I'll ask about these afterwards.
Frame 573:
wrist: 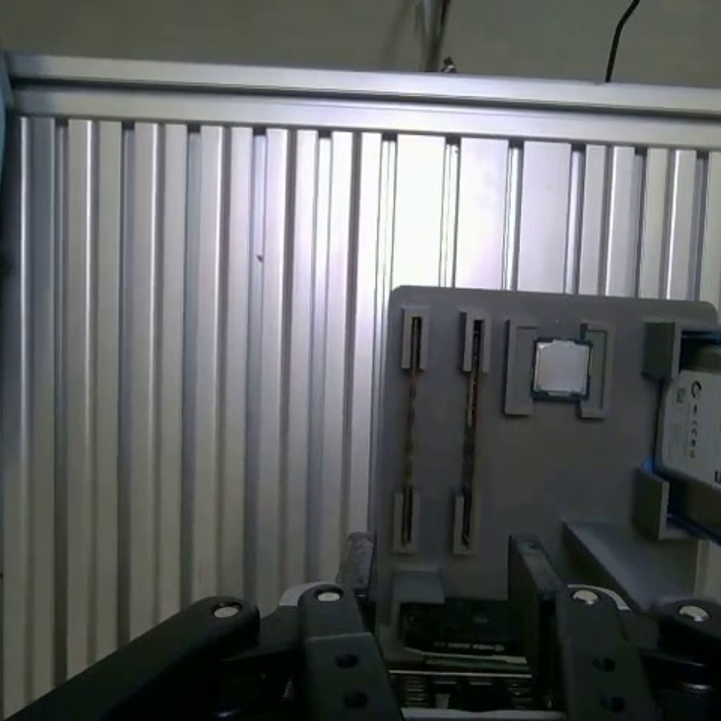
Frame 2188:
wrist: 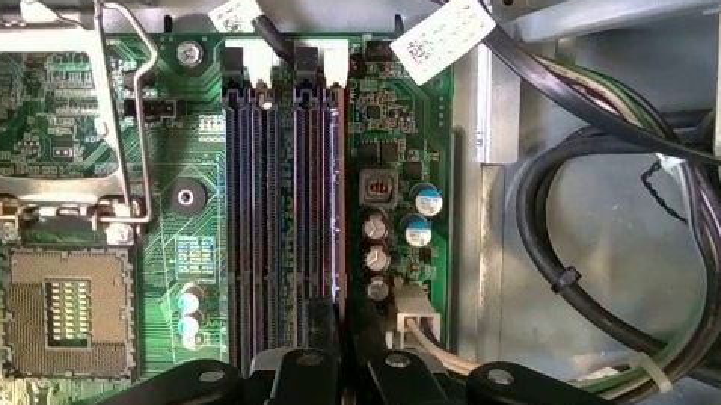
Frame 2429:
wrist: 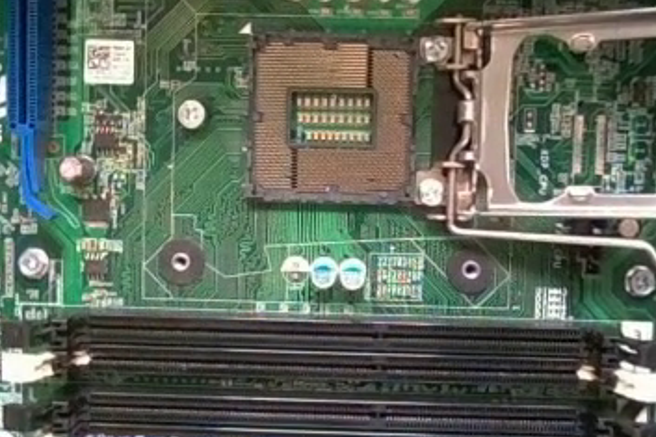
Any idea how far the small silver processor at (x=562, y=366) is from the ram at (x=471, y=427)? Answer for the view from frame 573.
~0.066 metres.
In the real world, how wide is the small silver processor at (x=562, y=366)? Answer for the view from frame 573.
~0.033 metres.
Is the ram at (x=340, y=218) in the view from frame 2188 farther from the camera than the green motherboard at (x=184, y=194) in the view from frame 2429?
No.
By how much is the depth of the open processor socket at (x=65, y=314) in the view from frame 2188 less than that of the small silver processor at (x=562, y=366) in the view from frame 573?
0.170 metres.
